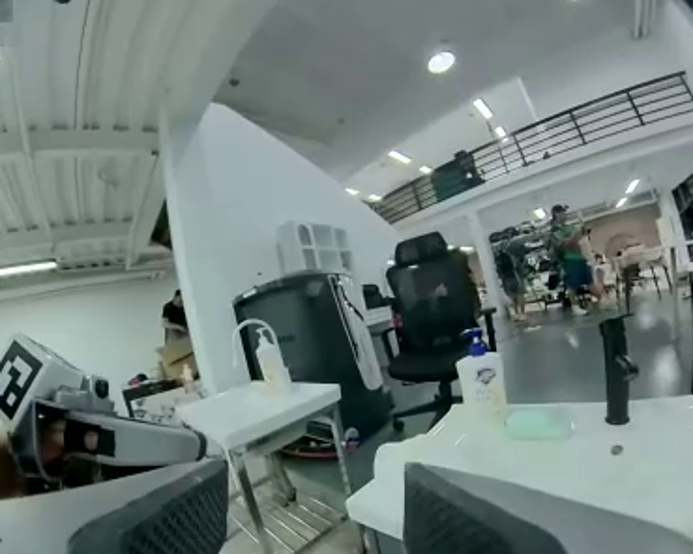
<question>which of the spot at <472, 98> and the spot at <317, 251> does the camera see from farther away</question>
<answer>spot at <472, 98></answer>
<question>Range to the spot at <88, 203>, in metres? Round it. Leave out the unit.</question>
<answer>2.6</answer>
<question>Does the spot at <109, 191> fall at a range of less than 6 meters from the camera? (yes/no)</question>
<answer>yes</answer>
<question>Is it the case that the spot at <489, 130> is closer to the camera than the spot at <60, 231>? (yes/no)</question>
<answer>no</answer>
